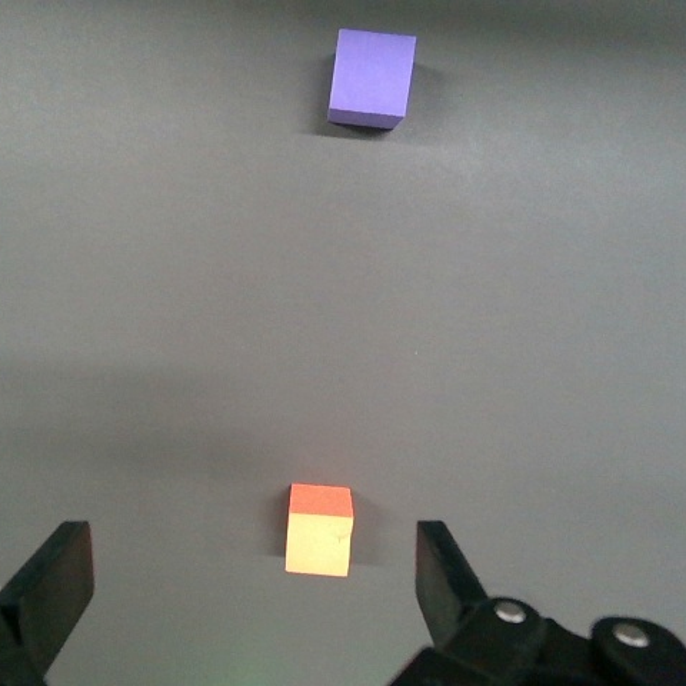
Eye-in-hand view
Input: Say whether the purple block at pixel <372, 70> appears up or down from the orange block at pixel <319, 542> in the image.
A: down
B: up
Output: B: up
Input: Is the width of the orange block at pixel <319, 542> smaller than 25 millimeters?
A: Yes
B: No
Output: B: No
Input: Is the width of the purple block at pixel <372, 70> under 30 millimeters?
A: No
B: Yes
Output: A: No
